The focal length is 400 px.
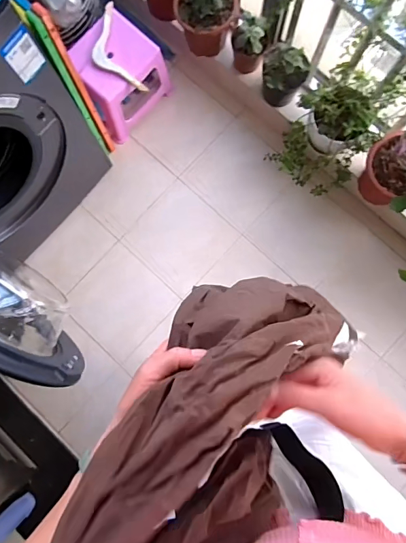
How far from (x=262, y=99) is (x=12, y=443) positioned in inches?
53.15

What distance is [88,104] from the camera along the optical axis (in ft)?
3.531

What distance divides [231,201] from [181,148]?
0.818ft

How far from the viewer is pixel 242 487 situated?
0.344m

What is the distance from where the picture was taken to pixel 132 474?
296mm

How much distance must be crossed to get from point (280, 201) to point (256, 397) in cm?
112.4

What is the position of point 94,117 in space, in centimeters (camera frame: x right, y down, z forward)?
(-31.5, -44.6, 115.0)

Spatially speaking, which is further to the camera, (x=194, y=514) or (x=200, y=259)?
(x=200, y=259)

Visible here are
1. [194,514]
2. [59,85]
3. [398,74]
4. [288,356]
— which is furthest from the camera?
[398,74]

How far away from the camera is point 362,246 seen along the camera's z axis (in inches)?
53.40

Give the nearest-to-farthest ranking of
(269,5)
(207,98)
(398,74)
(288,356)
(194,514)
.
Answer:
(194,514) → (288,356) → (398,74) → (269,5) → (207,98)

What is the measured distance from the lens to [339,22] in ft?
3.501

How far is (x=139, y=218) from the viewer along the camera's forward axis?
4.511ft

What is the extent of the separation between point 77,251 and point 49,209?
29.7 cm

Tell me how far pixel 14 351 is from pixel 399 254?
1.154 m

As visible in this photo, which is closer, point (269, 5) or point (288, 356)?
point (288, 356)

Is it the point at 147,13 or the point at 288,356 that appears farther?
the point at 147,13

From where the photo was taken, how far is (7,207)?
3.466ft

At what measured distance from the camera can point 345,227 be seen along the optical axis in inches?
53.44

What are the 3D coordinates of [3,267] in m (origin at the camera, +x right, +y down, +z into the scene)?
(-0.515, -0.010, 1.012)

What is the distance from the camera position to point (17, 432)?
129.6cm

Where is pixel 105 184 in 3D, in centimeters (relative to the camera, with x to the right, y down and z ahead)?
(-34.3, -30.2, 138.5)

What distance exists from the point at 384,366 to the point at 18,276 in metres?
1.143
